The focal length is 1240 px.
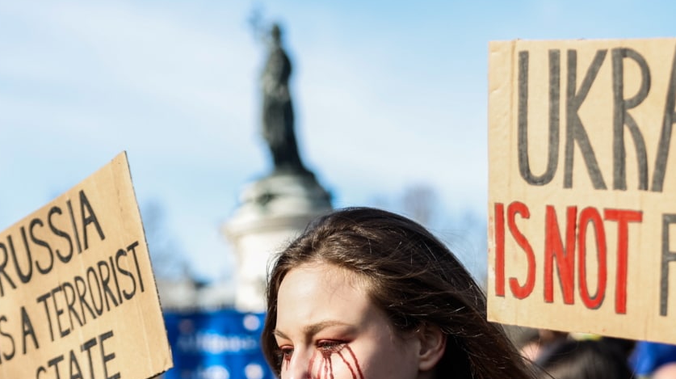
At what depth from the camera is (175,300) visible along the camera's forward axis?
60430 millimetres

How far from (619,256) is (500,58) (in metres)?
0.41

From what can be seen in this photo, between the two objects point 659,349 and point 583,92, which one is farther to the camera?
point 659,349

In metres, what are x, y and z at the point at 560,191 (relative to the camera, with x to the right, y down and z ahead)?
(0.37, 0.00, 2.06)

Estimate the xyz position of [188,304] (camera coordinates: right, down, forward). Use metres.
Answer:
(-6.79, 5.22, 56.35)

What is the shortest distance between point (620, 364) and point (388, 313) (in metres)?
1.51

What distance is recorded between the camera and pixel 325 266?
236 centimetres

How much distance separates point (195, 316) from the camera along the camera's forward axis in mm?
12130

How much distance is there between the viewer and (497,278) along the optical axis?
2.12 metres

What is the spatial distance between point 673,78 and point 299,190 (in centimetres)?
1948

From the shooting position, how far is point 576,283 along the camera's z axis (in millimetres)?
2042

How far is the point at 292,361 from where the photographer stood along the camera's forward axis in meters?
2.29

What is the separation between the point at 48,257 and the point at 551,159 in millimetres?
1485

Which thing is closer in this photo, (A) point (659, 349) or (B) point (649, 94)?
(B) point (649, 94)

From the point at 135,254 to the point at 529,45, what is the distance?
108 cm

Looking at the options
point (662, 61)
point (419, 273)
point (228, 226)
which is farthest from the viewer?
point (228, 226)

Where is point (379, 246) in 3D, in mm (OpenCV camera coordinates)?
(81, 111, 2377)

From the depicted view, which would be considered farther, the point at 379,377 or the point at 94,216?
the point at 94,216

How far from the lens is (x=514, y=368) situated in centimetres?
239

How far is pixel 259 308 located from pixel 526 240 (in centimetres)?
1689

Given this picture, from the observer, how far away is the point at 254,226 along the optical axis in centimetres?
1997

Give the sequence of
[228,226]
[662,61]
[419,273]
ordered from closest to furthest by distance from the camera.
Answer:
[662,61], [419,273], [228,226]

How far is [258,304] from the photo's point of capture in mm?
19507
